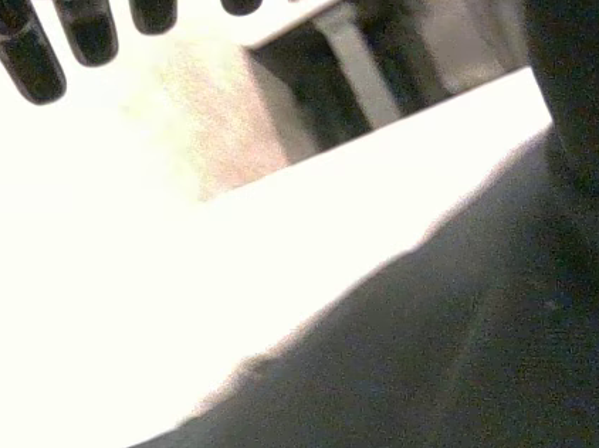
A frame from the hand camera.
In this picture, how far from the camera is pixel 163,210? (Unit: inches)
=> 44.5 in.
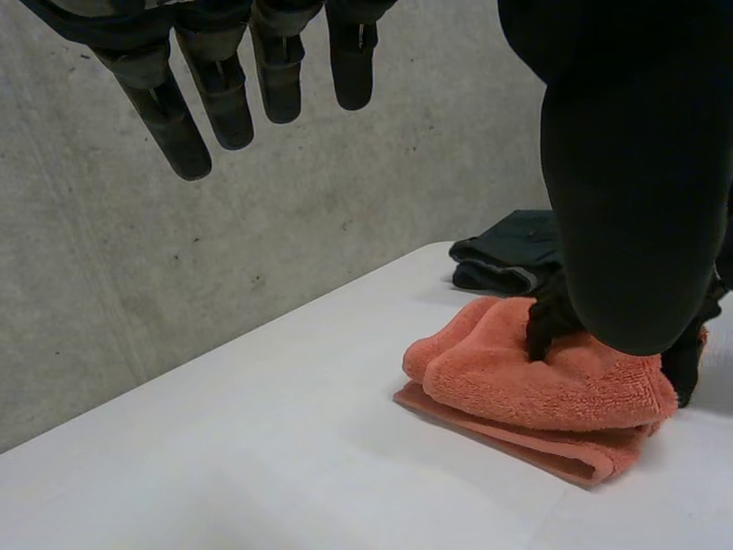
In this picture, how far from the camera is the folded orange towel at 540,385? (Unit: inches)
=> 13.2 in.
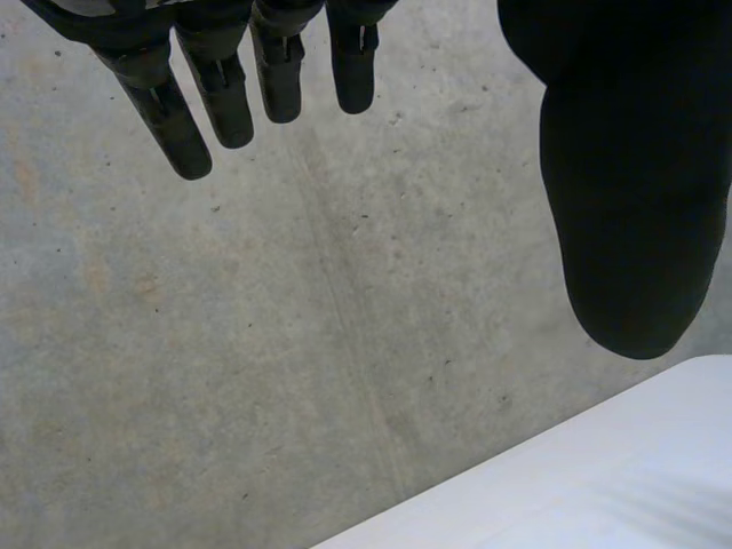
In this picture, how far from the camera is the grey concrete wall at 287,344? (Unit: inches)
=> 25.2 in.
